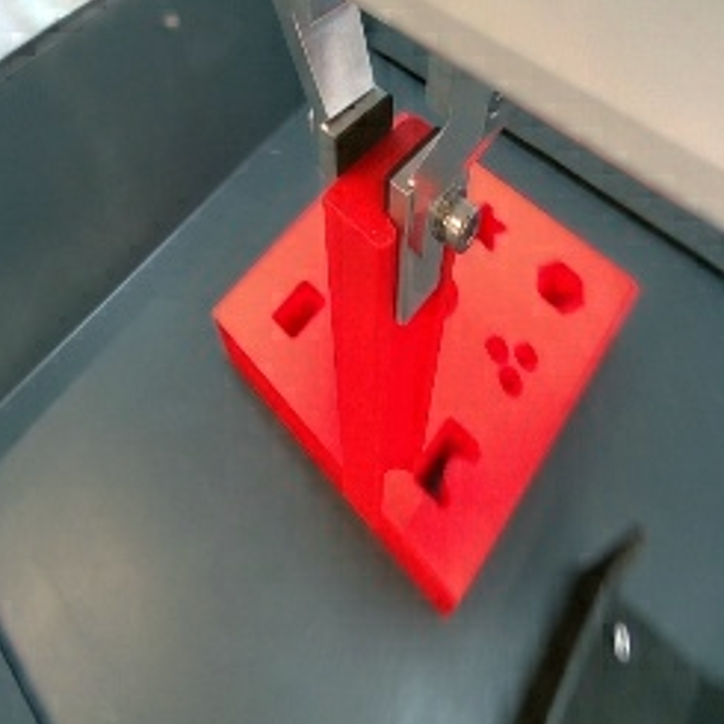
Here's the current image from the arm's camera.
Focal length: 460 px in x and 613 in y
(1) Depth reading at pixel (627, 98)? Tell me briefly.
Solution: It's about 0.065 metres away.
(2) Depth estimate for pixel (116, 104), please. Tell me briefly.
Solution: Estimated at 0.370 metres.
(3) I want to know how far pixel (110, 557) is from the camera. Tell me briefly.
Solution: Around 0.322 metres.
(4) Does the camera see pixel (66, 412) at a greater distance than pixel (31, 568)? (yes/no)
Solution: yes
